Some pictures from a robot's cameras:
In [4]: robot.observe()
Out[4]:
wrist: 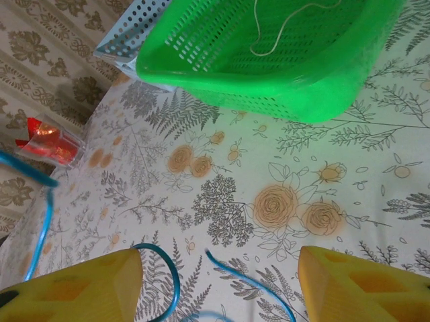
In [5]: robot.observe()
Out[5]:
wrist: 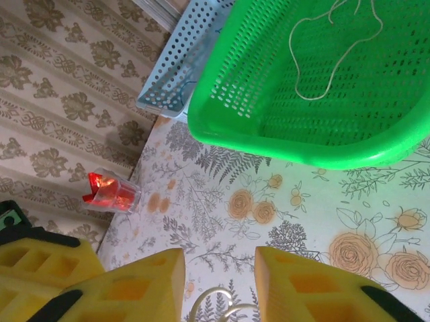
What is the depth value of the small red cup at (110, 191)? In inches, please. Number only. 19.8
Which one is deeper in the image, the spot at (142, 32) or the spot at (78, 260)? spot at (142, 32)
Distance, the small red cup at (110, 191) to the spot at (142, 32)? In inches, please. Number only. 16.6
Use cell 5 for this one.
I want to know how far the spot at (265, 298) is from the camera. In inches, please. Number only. 3.1
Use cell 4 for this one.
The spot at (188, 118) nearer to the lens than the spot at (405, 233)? No
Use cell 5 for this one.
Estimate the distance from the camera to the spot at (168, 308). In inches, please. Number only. 2.6
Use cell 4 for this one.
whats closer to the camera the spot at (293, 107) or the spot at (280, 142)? spot at (293, 107)
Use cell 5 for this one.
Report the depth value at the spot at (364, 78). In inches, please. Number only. 11.1
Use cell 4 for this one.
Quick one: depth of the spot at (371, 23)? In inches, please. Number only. 5.5
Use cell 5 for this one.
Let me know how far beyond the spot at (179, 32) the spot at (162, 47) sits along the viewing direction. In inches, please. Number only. 6.4
